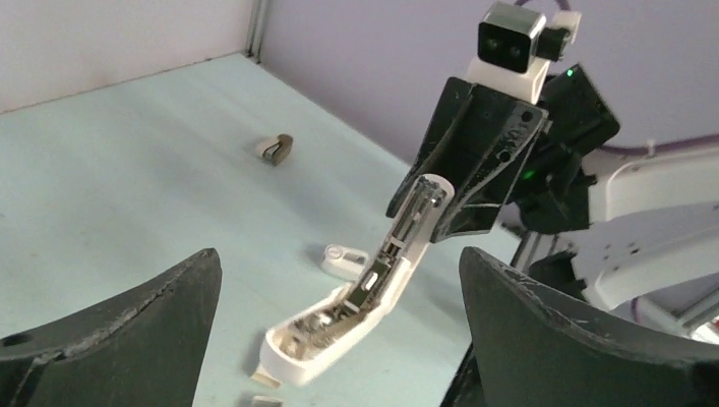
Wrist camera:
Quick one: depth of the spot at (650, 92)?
about 67.5 centimetres
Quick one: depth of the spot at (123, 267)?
about 49.3 centimetres
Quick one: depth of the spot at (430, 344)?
about 57.2 centimetres
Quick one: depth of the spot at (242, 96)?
about 83.3 centimetres
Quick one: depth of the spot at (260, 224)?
about 61.5 centimetres
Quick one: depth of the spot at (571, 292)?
about 50.4 centimetres
